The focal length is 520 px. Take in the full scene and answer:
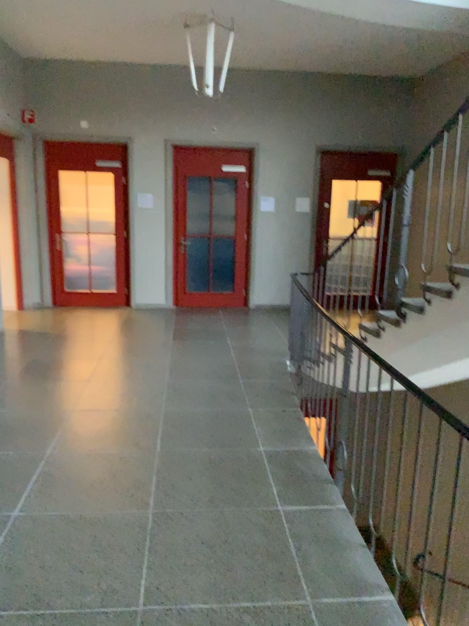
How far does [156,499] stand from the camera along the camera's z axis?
279 centimetres

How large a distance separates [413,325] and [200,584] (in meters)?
2.29

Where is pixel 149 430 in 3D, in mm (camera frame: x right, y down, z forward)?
(-585, 860, 3594)

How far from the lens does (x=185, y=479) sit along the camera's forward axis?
2.99 meters

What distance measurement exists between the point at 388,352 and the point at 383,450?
1729 mm

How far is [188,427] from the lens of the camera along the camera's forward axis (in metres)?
3.65

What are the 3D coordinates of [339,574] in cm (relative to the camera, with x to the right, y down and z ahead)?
(46, 117, 227)

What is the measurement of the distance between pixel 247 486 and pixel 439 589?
1312mm

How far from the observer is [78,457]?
320 cm

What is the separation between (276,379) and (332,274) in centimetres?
108

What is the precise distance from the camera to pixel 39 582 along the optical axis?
2162 millimetres

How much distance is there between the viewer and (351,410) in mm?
2746

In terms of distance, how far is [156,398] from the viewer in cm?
414

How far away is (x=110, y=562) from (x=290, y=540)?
0.84 m

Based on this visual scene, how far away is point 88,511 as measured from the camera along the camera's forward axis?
2.66 m

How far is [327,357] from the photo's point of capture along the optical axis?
10.6 ft

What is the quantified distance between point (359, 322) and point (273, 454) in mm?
1295

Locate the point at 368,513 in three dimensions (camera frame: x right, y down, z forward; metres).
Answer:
(0.62, 0.95, 2.38)
